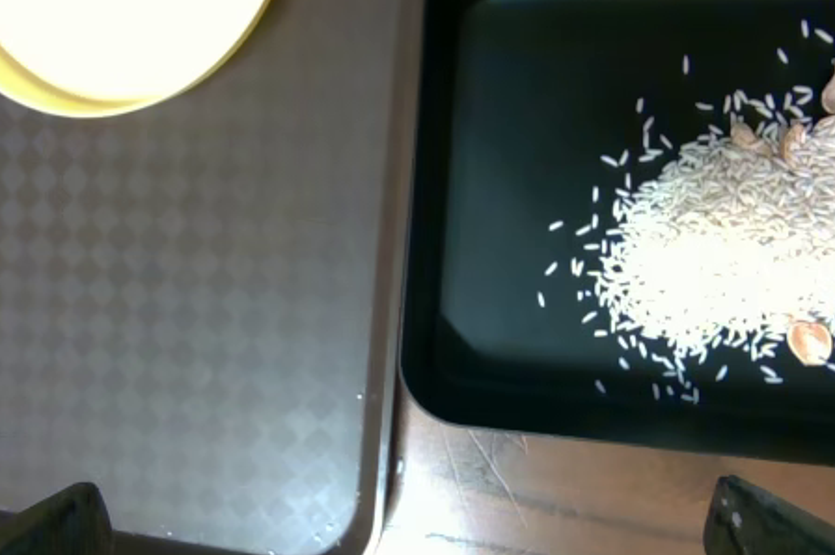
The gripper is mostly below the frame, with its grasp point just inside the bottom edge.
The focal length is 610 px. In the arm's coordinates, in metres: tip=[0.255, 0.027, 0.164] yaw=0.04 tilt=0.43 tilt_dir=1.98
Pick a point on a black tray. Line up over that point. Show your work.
Black tray: pixel (547, 51)
Spot straight below the gripper: (462, 381)
Error right in the image: about 0.035 m
Error up in the image: about 0.141 m
Image right, in the arm's axes = (cos(yaw), sin(yaw)) = (cos(0.04), sin(0.04)) = (0.999, 0.040)
Image up, in the arm's axes = (-sin(yaw), cos(yaw)) = (-0.040, 0.999)
Move = error right * image right + error up * image up = 0.035 * (0.999, 0.040) + 0.141 * (-0.040, 0.999) = (0.029, 0.142) m
New position = tip + move = (0.255, 0.027) + (0.029, 0.142) = (0.284, 0.169) m
Length of the move = sqrt(0.029^2 + 0.142^2) = 0.145 m
Lined up to begin with (within 0.02 m)? 0.145 >= 0.02, so no
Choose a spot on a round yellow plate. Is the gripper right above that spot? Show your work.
Round yellow plate: pixel (88, 47)
Spot straight below the gripper: (462, 381)
Error right in the image: about -0.177 m
Error up in the image: about 0.154 m
Image right, in the arm's axes = (cos(yaw), sin(yaw)) = (cos(0.04), sin(0.04)) = (0.999, 0.040)
Image up, in the arm's axes = (-sin(yaw), cos(yaw)) = (-0.040, 0.999)
Move = error right * image right + error up * image up = -0.177 * (0.999, 0.040) + 0.154 * (-0.040, 0.999) = (-0.183, 0.147) m
New position = tip + move = (0.255, 0.027) + (-0.183, 0.147) = (0.072, 0.174) m
Length of the move = sqrt((-0.183)^2 + 0.147^2) = 0.235 m
Lined up (within 0.02 m)? 0.235 >= 0.02, so no
